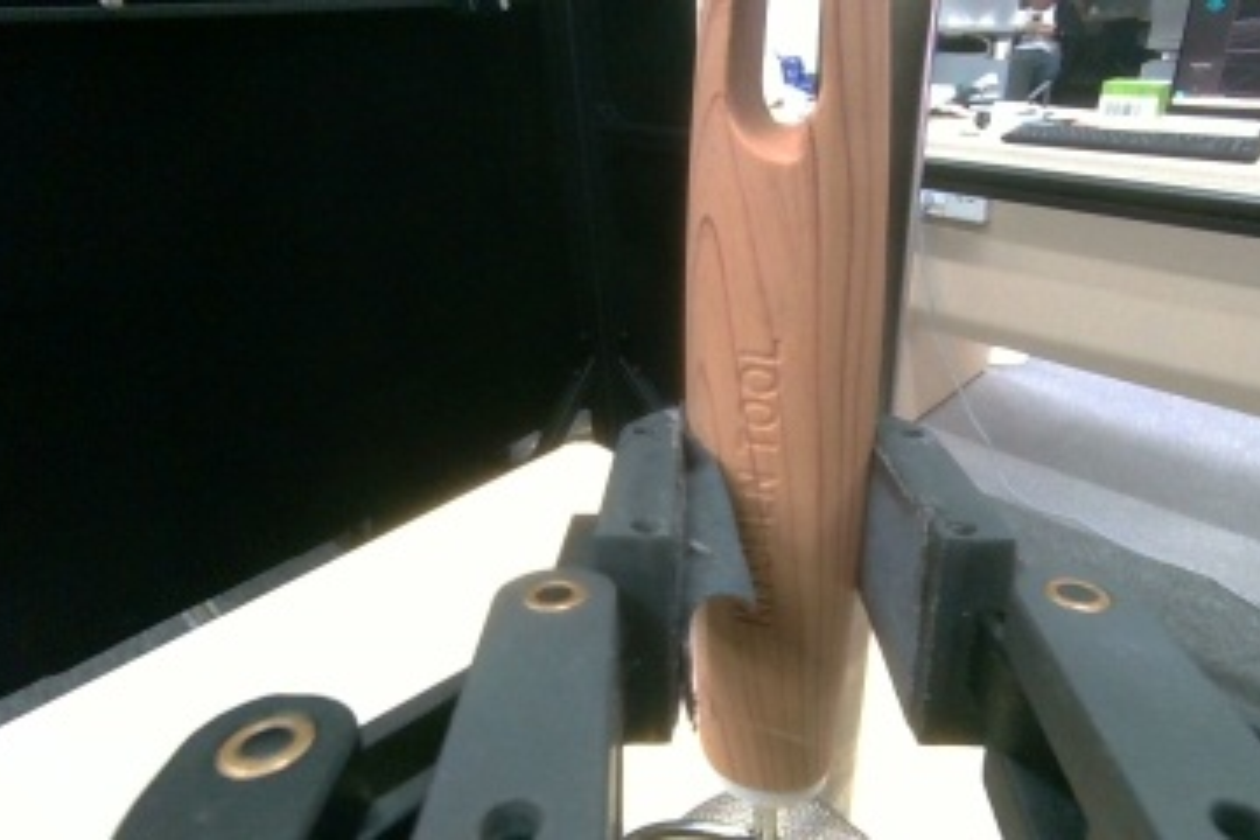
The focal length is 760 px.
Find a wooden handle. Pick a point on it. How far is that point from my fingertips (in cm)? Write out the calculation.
Where the fingertips would meet: at (758, 463), depth ≈ 11.2 cm
Wooden handle: at (785, 285), depth ≈ 9.1 cm
Ahead = object depth - fingertip depth = 9.1 - 11.2 = -2.1 cm
Right of the fingertips ≈ 0.2 cm
Down from the fingertips ≈ -2.2 cm
Total distance = √(ahead² + right² + down²) = √((-2.1)² + 0.2² + (-2.2)²) = 3.0 cm
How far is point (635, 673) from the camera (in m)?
0.082
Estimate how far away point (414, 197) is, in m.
1.208
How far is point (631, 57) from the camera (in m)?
1.245
